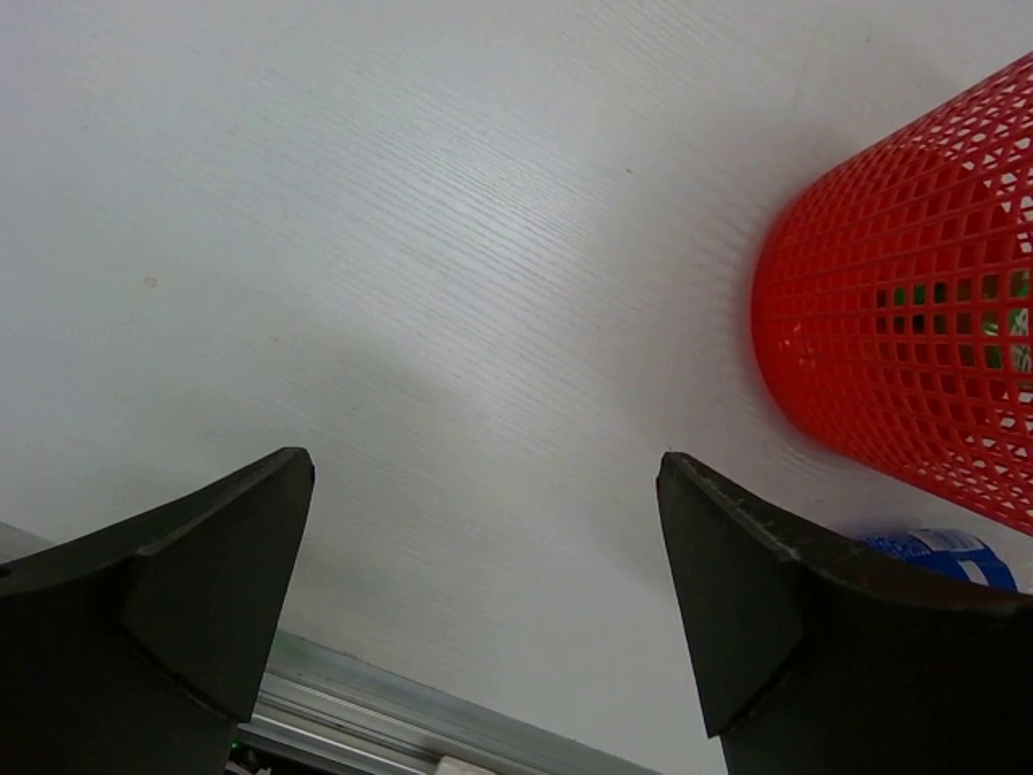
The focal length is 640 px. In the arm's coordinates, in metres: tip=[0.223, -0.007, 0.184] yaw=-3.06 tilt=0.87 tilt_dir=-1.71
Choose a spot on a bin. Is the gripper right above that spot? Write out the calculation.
Bin: at (904, 356)
Spot straight below the gripper: (408, 411)
Gap right in the image ≈ 0.179 m
Gap up in the image ≈ 0.029 m
Image right, in the arm's axes = (cos(yaw), sin(yaw)) = (cos(-3.06), sin(-3.06)) = (-0.997, -0.082)
Image up, in the arm's axes = (-sin(yaw), cos(yaw)) = (0.082, -0.997)
Move = gap right * image right + gap up * image up = 0.179 * (-0.997, -0.082) + 0.029 * (0.082, -0.997) = (-0.176, -0.044) m
Goal = tip + move = (0.223, -0.007) + (-0.176, -0.044) = (0.047, -0.051) m
Length of the move = sqrt((-0.176)^2 + (-0.044)^2) = 0.181 m
Lined up (within 0.02 m)? 0.181 >= 0.02, so no
